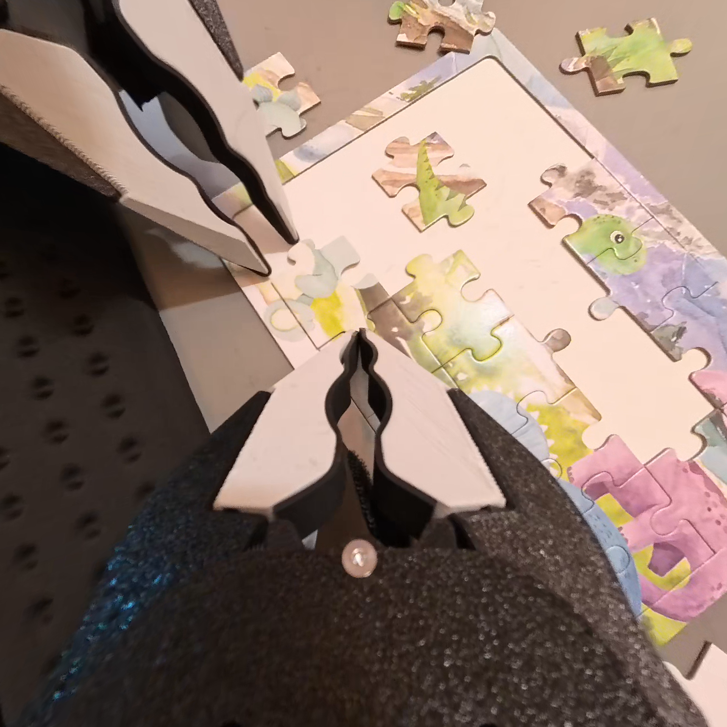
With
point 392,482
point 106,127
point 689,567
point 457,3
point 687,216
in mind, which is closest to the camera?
point 392,482

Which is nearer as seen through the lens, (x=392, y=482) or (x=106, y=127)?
(x=392, y=482)

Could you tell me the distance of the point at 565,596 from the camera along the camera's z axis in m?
0.050

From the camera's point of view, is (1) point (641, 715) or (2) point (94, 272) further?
(2) point (94, 272)

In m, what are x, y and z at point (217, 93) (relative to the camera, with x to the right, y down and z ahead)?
(-0.056, -0.104, 0.117)

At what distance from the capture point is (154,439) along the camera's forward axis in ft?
0.448

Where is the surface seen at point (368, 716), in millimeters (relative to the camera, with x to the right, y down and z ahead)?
(1, 43, 37)

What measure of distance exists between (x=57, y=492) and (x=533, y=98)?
315 millimetres

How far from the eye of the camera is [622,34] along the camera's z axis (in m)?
0.185

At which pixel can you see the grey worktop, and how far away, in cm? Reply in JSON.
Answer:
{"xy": [342, 43], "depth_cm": 19.1}

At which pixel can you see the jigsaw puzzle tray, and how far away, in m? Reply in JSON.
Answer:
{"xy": [507, 118], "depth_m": 0.179}

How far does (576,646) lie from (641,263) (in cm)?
19.0

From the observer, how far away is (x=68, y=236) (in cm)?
15.4

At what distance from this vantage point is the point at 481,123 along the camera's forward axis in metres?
0.179

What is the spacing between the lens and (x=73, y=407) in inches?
5.31

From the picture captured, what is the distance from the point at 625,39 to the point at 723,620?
31.0cm

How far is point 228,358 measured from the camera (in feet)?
0.526

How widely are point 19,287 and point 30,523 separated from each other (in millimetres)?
107

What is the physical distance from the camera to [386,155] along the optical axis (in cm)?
17.7
